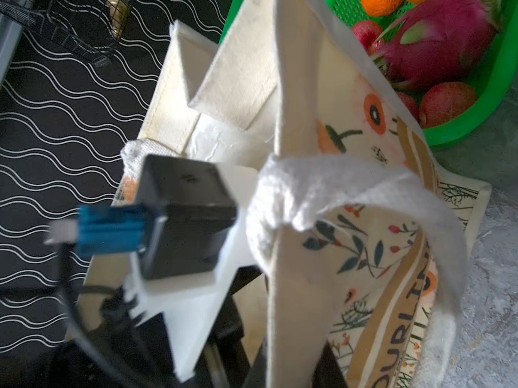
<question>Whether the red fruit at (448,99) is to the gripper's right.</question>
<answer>Yes.</answer>
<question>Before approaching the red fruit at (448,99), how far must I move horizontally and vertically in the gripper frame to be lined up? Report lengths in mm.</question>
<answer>Go 164 millimeters to the right and 55 millimeters up.</answer>
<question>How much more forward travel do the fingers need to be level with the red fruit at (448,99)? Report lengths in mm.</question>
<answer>Roughly 223 millimeters ahead of the tips.</answer>
